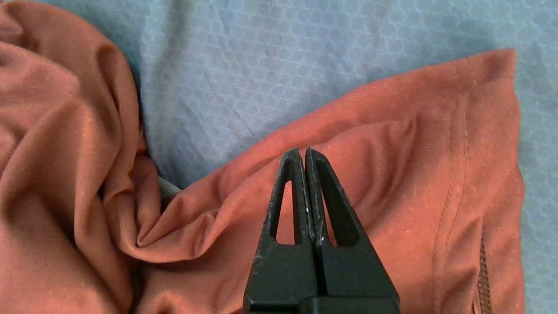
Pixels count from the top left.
How far from the camera would you say the point at [71, 159] is? Use millimetres.
140
Depth estimate for the rust garment at [392, 174], please. Use millimetres.
136
Which one's nearer, the point at [484, 191] or the point at [126, 13]?
point at [484, 191]
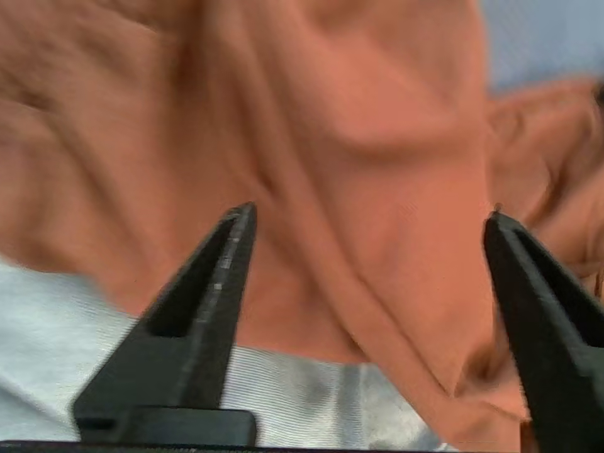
How far from the camera would you say the point at [580, 191] is? Use millimetres.
286
Depth estimate for the point at [141, 235], please. Use millimetres.
196
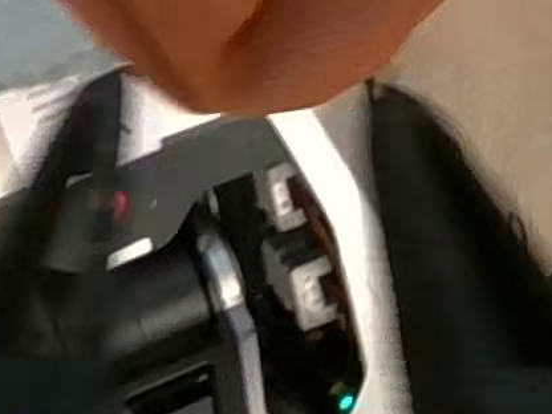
How far from the camera would you say the point at [271, 354] is? Use millimetres.
779
Depth estimate for the point at [287, 271], please. Use millimetres.
732
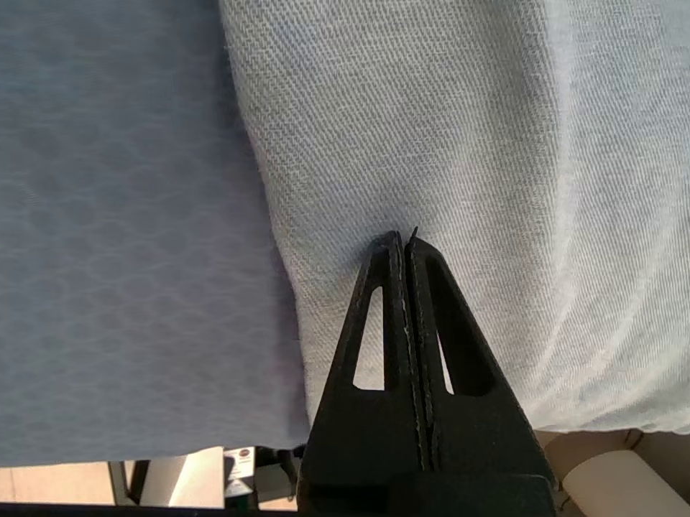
How far from the camera would you say the denim shorts at [511, 180] is? Use millimetres.
122
Depth estimate for the point at [604, 155], please. Use millimetres.
135
